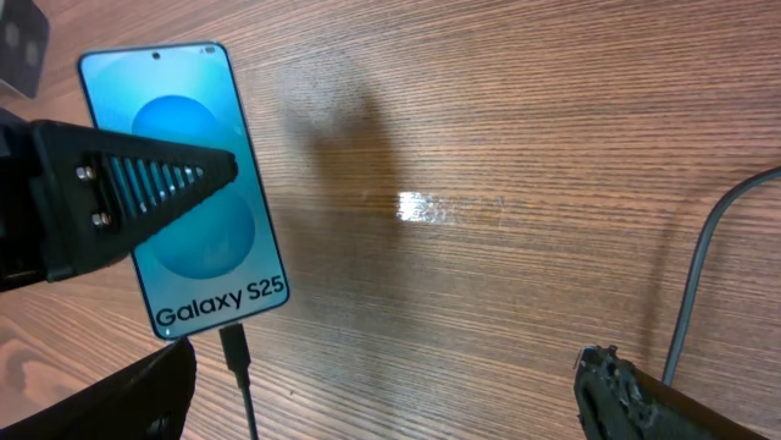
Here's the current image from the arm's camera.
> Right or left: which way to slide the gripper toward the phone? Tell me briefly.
My answer: left.
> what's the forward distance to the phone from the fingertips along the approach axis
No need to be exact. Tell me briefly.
About 13 cm, forward only.
